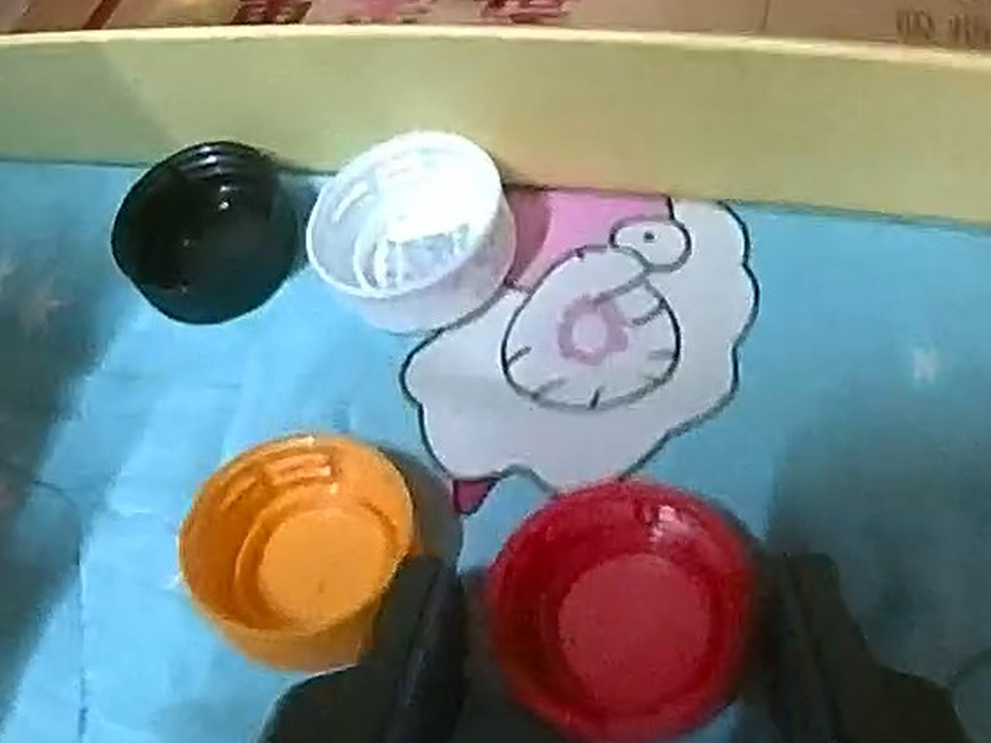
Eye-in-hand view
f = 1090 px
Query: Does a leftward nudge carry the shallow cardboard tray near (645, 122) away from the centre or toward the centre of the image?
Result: toward the centre
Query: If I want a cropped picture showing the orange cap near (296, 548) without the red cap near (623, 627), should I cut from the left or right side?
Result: right
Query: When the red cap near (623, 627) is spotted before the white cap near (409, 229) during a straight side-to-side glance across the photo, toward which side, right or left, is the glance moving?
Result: left
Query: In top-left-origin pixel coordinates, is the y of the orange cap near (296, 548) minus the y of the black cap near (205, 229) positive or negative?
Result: positive
